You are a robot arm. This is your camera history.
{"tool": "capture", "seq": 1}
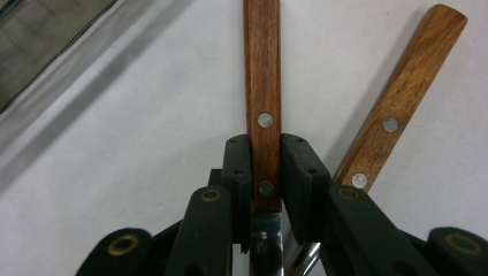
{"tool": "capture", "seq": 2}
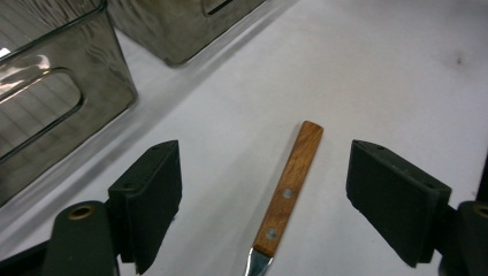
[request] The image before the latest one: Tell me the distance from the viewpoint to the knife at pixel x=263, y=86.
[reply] 0.086 m
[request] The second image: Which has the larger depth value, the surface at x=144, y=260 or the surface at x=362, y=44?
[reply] The surface at x=362, y=44
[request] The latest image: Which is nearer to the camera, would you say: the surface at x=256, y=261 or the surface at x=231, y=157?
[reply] The surface at x=256, y=261
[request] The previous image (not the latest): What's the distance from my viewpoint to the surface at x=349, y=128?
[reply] 0.113 m
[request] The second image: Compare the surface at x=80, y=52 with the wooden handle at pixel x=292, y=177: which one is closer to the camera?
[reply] The surface at x=80, y=52
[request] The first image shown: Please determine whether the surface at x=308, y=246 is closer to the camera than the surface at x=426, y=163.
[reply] Yes
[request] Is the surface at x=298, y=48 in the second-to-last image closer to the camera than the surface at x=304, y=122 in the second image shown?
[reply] Yes
